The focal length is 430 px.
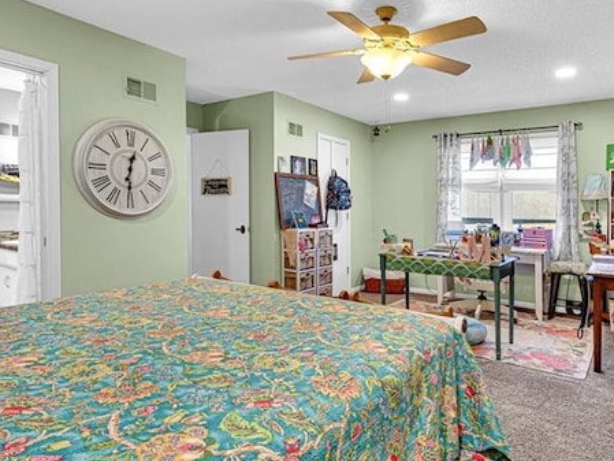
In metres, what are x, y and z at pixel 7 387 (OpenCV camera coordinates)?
(-0.69, 0.36, 1.04)

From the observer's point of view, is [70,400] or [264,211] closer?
[70,400]

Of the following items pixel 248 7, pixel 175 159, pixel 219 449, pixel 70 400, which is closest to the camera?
pixel 219 449

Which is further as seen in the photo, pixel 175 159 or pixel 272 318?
pixel 175 159

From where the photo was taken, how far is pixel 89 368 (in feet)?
3.78

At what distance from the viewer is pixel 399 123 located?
6301mm

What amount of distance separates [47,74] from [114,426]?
285 cm

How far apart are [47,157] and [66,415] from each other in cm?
256

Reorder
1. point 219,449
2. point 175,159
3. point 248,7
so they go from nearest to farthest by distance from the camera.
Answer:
point 219,449 < point 248,7 < point 175,159

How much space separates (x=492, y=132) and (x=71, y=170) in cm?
480

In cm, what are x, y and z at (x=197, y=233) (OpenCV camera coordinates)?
(-130, 3, 523)

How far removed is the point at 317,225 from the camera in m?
5.30

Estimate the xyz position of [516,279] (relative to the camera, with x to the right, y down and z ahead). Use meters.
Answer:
(2.65, 0.62, 5.29)

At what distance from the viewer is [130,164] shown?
338cm

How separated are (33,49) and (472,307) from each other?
4.58m

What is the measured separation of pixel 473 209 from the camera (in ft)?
18.9

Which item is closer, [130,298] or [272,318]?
[272,318]

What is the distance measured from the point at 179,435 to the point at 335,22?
9.14ft

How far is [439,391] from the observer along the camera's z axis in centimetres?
136

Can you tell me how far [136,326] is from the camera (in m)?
1.56

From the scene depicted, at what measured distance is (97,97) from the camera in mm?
3190

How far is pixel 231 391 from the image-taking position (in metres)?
0.98

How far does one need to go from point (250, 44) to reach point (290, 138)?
65.3 inches
